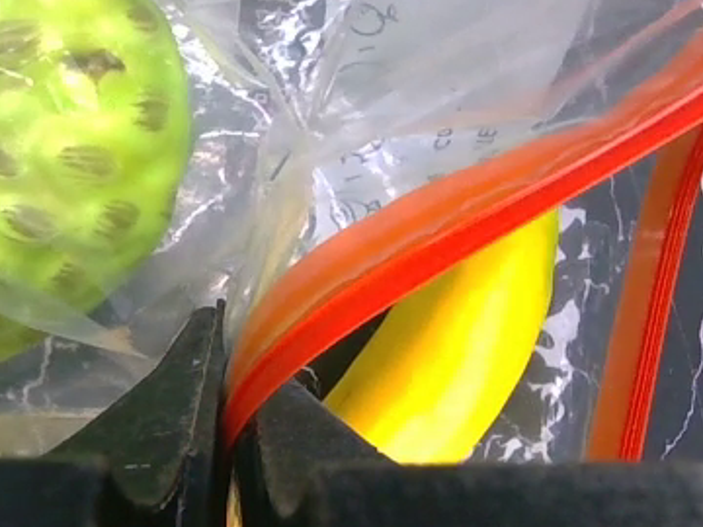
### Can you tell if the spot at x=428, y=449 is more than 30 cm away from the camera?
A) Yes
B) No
B)

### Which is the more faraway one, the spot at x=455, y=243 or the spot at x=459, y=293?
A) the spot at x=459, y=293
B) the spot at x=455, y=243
A)

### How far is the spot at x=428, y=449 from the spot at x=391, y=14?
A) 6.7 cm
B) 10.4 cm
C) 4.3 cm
B)

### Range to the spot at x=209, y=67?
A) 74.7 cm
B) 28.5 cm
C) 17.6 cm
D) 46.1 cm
C)

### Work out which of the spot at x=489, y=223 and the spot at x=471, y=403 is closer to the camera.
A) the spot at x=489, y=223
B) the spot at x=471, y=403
A)

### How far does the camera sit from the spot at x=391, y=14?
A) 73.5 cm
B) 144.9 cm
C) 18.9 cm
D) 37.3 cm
C)

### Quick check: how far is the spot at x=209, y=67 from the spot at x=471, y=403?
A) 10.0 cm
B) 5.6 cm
A)

